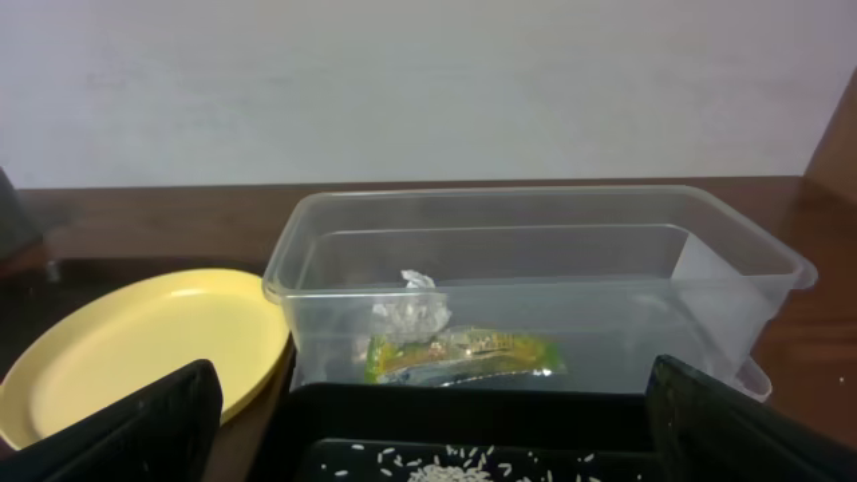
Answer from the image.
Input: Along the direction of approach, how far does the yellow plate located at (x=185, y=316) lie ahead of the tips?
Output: About 233 mm, forward only.
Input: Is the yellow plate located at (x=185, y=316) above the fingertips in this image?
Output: Yes.
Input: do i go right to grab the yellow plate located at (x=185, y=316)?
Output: No.
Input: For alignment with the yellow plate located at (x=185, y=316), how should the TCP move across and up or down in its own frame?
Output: The gripper should go 205 mm to the left and 141 mm down.
